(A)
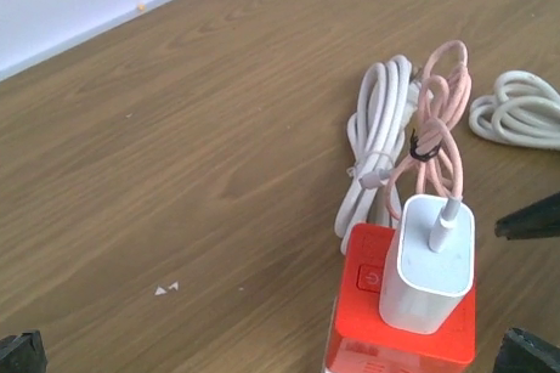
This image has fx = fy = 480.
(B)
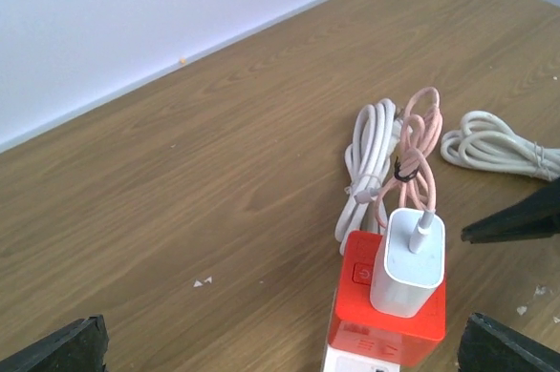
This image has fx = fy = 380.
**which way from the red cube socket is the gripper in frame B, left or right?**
Left

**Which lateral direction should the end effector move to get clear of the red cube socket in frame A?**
Left

